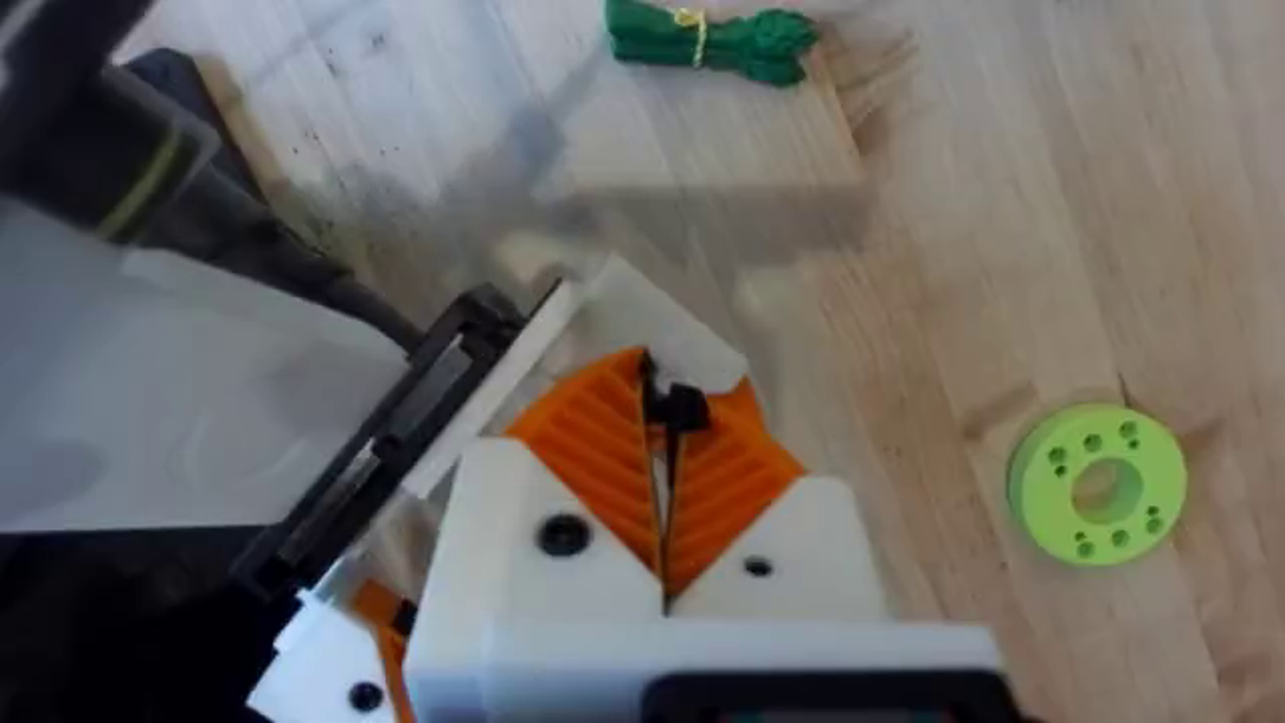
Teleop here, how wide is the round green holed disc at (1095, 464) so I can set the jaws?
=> Looks like 9.1 cm.
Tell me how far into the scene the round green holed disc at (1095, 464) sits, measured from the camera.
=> Maybe 39.9 cm.
